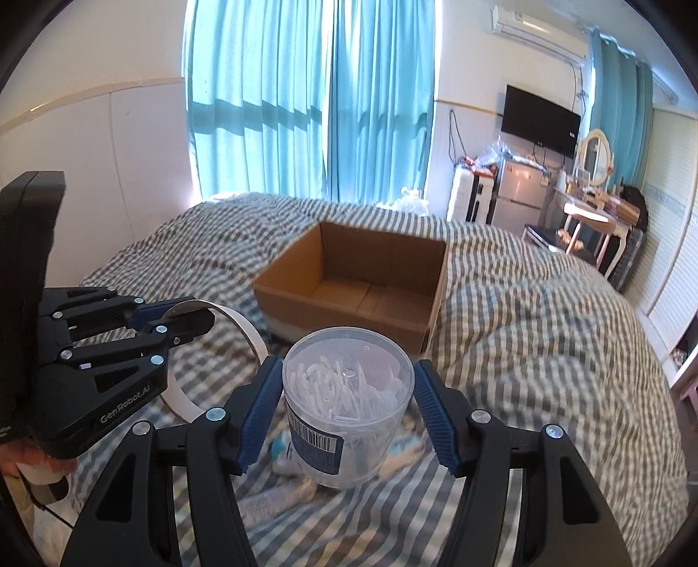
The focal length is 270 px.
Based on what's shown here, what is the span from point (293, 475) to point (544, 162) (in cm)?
258.8

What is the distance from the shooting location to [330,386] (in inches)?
4.04

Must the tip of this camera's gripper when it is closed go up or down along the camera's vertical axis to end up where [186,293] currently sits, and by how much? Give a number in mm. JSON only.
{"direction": "up", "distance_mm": 35}

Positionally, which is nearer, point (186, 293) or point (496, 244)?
point (186, 293)

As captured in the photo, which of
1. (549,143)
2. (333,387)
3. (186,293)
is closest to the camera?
(333,387)

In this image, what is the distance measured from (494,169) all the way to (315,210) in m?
1.661

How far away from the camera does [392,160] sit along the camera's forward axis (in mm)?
2198

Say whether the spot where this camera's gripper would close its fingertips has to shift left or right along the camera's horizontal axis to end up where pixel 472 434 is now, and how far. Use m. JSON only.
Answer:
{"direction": "right", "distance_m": 0.036}

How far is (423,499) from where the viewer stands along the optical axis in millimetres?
156

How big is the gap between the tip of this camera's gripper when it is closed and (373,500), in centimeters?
14.0

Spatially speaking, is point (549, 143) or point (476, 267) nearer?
point (476, 267)

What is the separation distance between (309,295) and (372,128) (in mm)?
2170

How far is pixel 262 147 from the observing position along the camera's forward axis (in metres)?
1.341

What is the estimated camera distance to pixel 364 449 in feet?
0.326

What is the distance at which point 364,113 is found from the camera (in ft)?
6.509

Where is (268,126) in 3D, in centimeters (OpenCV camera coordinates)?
(-47.0, -97.8, 131.3)

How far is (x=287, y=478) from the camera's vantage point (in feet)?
0.732

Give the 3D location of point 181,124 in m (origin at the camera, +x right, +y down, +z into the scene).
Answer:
(-0.614, -0.616, 0.702)

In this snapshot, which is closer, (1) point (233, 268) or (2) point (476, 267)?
(1) point (233, 268)

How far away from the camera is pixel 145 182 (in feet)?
2.134

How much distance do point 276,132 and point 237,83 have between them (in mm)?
492

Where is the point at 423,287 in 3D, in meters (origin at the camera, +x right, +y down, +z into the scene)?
(0.126, -0.009, 0.444)

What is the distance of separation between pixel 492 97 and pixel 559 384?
231.5 cm

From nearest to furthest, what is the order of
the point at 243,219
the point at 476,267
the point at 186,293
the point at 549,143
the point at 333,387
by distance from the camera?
1. the point at 333,387
2. the point at 186,293
3. the point at 476,267
4. the point at 243,219
5. the point at 549,143

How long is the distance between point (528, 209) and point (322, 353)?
218.0cm

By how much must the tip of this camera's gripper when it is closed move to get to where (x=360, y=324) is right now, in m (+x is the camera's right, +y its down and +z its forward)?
(0.012, -0.003, 0.153)

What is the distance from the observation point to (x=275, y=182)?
5.201 ft
